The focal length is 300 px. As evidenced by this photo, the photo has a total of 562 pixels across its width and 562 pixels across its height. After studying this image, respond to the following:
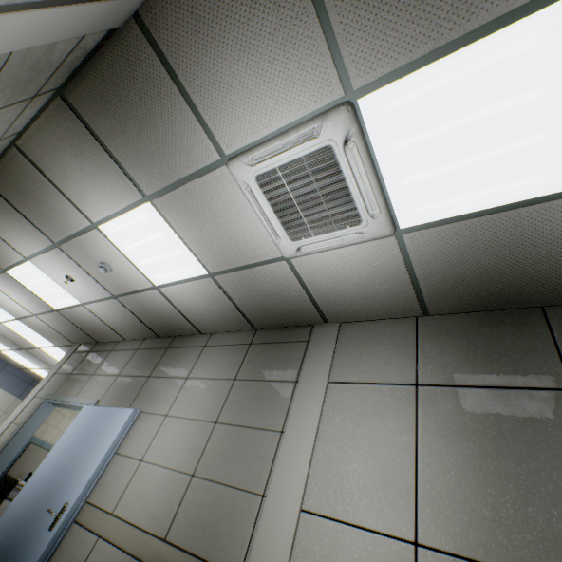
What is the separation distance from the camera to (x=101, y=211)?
3173 millimetres

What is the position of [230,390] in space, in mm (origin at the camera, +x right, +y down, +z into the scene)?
(-562, 1212, 3364)

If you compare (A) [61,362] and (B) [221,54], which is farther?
(A) [61,362]

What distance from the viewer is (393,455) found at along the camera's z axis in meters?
2.16

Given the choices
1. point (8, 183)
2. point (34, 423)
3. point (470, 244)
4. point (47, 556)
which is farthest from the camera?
point (34, 423)

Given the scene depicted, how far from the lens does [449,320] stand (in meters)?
2.71

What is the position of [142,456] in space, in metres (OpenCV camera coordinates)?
(-1.49, 1.89, 3.29)

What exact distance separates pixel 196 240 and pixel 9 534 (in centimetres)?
368

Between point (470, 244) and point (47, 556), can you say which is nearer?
point (470, 244)

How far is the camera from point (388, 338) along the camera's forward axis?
2.87 metres

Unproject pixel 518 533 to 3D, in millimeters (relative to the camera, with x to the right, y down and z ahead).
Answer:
(1250, 1330, 1621)

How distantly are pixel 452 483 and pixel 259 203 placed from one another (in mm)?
2301

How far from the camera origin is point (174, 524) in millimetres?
2561

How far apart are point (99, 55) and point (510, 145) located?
8.70 ft

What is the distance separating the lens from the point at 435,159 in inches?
73.8

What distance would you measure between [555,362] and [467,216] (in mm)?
1160

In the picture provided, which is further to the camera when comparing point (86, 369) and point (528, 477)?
point (86, 369)

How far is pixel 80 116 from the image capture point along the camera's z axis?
2.44 m

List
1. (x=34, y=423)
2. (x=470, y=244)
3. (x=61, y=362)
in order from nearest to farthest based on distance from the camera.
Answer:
(x=470, y=244)
(x=34, y=423)
(x=61, y=362)

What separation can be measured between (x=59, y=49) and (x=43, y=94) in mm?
701

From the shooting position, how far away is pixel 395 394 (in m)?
2.46

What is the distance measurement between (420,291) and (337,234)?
933 millimetres

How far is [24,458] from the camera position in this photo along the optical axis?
5.45m
